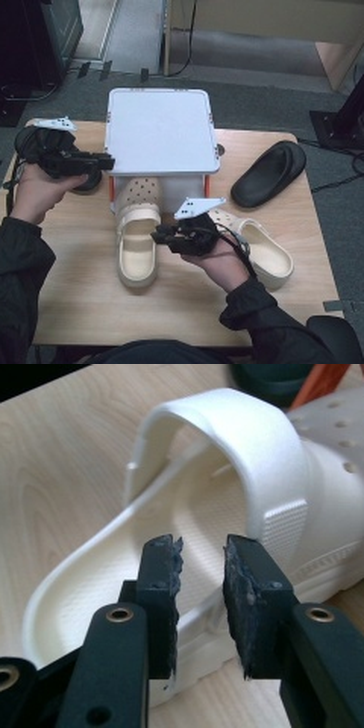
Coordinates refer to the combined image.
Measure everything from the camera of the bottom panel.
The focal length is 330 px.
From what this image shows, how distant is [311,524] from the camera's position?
0.415 feet

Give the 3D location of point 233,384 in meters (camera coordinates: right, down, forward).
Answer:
(0.053, -0.168, 0.343)

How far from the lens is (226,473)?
17.7 centimetres

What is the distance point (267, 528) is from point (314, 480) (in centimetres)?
3.1

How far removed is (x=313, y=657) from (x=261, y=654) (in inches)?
0.75

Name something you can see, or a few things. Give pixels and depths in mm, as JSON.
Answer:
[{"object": "clog", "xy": [340, 478], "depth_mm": 145}]

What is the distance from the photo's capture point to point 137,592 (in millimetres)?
77

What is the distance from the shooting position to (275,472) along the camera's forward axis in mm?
97

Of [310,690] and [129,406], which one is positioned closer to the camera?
[310,690]

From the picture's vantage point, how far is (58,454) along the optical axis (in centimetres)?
31.6

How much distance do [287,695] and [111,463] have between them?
26.3 cm

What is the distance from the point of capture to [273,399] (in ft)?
0.97

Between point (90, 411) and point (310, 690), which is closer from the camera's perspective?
point (310, 690)

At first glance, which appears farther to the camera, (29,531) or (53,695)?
(29,531)

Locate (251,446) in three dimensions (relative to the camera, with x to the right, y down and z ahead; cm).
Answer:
(2.0, -2.9, 9.7)

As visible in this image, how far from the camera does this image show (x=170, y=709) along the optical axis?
0.17m

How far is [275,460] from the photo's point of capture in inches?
3.86

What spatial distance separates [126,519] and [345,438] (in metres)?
0.12
